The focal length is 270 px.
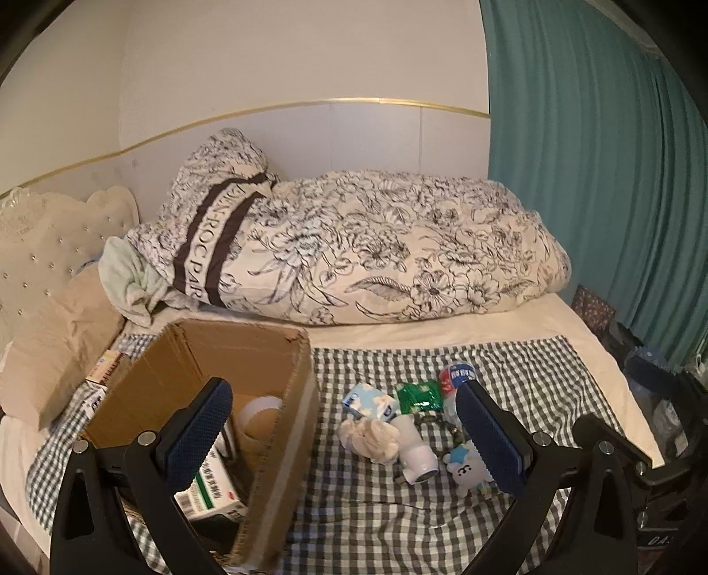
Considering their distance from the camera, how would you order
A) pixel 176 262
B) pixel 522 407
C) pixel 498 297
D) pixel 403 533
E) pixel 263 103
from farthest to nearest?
pixel 263 103 > pixel 498 297 > pixel 176 262 > pixel 522 407 > pixel 403 533

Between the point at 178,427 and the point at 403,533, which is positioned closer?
the point at 178,427

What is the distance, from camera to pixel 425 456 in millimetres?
290

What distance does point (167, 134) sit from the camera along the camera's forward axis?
104.1 centimetres

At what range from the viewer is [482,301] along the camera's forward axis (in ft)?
1.87

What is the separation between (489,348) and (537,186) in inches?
45.45

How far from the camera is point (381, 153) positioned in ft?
3.50

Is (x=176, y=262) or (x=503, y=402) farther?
(x=176, y=262)

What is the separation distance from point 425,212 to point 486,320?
34.8 centimetres

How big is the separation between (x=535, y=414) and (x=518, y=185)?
120.8 cm

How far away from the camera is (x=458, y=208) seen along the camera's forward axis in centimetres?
71.0

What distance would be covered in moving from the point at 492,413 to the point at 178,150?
1.62m

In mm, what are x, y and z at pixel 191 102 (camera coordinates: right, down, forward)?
(-784, -1038, 957)

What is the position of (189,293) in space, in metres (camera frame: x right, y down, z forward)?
(-0.345, -0.024, 0.544)

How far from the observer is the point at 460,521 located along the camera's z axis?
0.757 feet

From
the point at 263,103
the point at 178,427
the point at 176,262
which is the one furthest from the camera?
the point at 263,103

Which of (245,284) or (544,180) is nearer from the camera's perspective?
(245,284)

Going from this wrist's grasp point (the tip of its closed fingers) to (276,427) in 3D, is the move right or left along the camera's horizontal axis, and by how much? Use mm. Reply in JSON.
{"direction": "left", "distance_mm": 57}

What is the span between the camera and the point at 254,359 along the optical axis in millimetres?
370

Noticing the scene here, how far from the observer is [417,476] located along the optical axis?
27.4 cm

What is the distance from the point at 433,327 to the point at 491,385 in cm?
19.8

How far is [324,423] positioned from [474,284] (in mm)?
426

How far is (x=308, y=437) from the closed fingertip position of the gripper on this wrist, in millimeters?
215

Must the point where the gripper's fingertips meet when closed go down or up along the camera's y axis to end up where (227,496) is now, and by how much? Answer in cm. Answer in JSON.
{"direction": "down", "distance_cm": 14.9}

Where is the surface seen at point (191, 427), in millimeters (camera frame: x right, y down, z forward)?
(-50, 41, 74)

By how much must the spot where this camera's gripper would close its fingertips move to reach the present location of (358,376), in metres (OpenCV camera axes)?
(0.026, 0.088, 0.322)

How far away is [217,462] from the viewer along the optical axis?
0.748 ft
